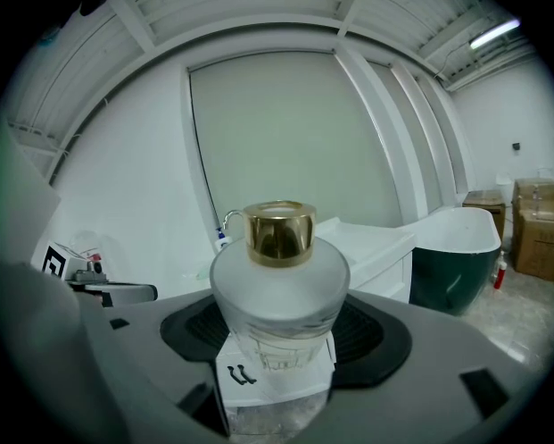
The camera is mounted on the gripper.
**Question:** Tell me the depth offset from the surface at column 154, row 202 to the surface at column 321, row 113.
**Answer:** Approximately 9.4 in.

**Question:** I'm checking: the surface at column 367, row 212 further than 70 in from the camera? Reply YES or NO.
**Answer:** NO.

**Question:** 75 in — is the surface at column 310, row 121 closer than that to the camera? Reply YES or NO.
**Answer:** YES.

**Question:** Is the separation between the surface at column 384, row 193 and the camera under 60 in? Reply YES or NO.
**Answer:** YES.

**Question:** ok so the surface at column 366, row 134 and the surface at column 183, row 117, which one is further away from the camera in this shot
**Answer:** The surface at column 366, row 134.

